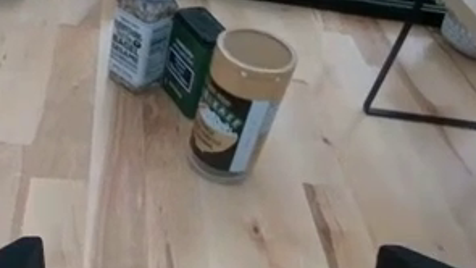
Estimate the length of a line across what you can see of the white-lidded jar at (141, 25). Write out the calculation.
Physical size: about 4.9 cm
Edge pixels: (115, 20), (170, 32)
Apparent size = sqrt((170 - 115)^2 + (32 - 20)^2) = 56 px
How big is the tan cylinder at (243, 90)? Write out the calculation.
Physical size: about 11.7 cm
Edge pixels: (215, 178), (263, 32)
Apparent size = sqrt((263 - 215)^2 + (178 - 32)^2) = 154 px
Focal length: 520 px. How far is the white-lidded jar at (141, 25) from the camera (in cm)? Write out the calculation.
Depth = focal length * physical size / apparent size = 520 * 4.9 / 56 = 45.5 cm
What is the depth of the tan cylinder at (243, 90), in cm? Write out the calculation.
Depth = focal length * physical size / apparent size = 520 * 11.7 / 154 = 39.5 cm
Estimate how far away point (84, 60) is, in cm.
51.9
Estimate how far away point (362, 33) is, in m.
0.663
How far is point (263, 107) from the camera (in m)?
0.373
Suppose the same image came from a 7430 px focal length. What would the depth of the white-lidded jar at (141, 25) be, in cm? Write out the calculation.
Depth = focal length * physical size / apparent size = 7430 * 4.9 / 56 = 650.1 cm
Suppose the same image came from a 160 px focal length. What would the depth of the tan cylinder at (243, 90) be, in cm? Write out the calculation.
Depth = focal length * physical size / apparent size = 160 * 11.7 / 154 = 12.2 cm
